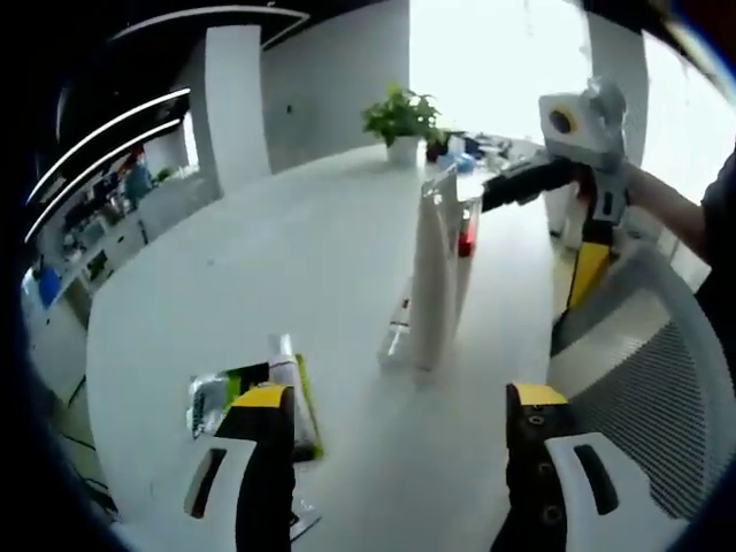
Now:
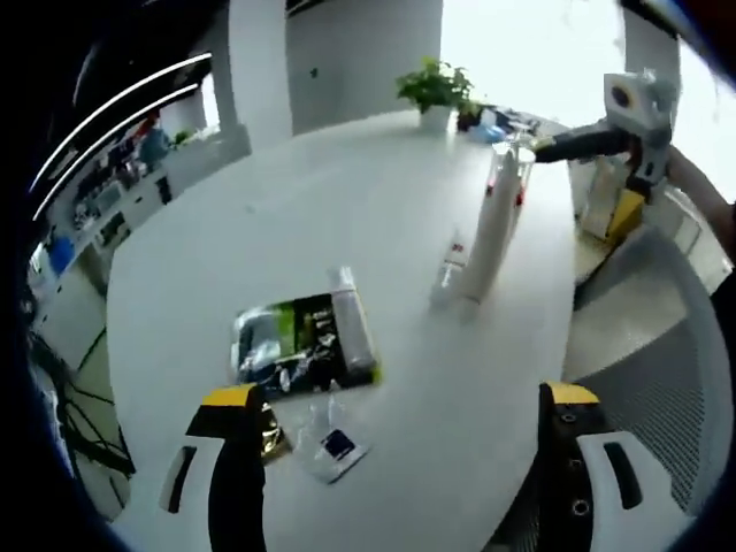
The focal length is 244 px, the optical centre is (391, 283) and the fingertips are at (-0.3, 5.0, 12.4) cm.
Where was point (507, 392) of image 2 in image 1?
[471, 457]
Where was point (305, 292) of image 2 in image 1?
[251, 359]
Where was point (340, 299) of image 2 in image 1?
[277, 372]
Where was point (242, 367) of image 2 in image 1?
[195, 433]
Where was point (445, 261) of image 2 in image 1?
[393, 323]
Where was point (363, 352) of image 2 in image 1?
[299, 430]
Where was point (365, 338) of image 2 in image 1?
[301, 414]
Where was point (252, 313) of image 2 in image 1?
[204, 379]
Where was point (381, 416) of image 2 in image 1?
[328, 491]
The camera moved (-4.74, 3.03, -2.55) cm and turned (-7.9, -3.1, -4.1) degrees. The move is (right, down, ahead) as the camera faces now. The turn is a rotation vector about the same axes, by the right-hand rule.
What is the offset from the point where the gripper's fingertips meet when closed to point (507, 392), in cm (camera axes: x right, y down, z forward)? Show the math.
In image 1: (471, 457)
Lens distortion: too large to triangulate
Estimated depth ≈ 19.5 cm
Right of the camera ≈ 10.9 cm
Down from the camera ≈ 10.3 cm
From the fingertips = (right, down, depth) − fingertips = (10.9, 10.3, 19.5) − (-0.3, 5.0, 12.4) = (11.2, 5.3, 7.1) cm
Between the fingers? no
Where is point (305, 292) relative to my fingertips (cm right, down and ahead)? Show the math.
In image 1: (251, 359)
Lens distortion: too large to triangulate
Estimated depth ≈ 28.4 cm
Right of the camera ≈ -10.5 cm
Down from the camera ≈ 1.1 cm
From the fingertips = (right, down, depth) − fingertips = (-10.5, 1.1, 28.4) − (-0.3, 5.0, 12.4) = (-10.2, -3.9, 16.0) cm
Between the fingers? no
